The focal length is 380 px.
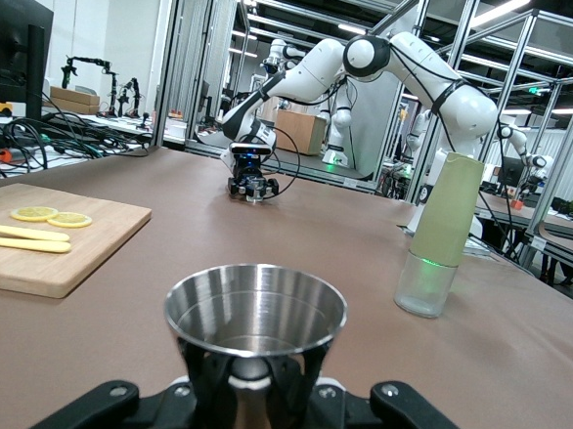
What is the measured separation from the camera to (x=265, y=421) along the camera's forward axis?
8.6cm

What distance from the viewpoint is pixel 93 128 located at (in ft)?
4.524

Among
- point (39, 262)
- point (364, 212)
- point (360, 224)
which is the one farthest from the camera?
point (364, 212)

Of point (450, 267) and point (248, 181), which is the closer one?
point (450, 267)

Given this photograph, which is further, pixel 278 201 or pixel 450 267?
pixel 278 201

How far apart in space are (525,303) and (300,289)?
2.486 feet

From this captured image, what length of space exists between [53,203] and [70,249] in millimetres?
189

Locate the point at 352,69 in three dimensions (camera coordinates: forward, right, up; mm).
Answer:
(942, 163, 359)

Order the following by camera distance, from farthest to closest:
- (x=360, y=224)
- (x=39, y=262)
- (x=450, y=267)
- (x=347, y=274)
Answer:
(x=360, y=224)
(x=347, y=274)
(x=450, y=267)
(x=39, y=262)

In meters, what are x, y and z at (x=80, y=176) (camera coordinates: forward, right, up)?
(0.869, -0.478, 0.088)

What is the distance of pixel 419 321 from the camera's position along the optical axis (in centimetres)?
52.9

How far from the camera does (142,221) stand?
63.3cm

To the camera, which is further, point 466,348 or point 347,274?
point 347,274

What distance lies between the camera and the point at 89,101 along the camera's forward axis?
266.3 centimetres

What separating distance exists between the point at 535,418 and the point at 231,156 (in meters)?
0.843

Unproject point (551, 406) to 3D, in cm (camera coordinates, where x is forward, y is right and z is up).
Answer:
(39.8, 28.1, -20.3)

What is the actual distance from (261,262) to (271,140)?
1.893ft

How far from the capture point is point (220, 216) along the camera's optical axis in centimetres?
80.8

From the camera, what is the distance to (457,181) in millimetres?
508

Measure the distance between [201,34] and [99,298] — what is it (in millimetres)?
2199

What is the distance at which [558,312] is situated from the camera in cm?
70.7

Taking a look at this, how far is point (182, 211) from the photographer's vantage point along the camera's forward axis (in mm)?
774

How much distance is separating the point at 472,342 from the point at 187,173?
0.954 metres
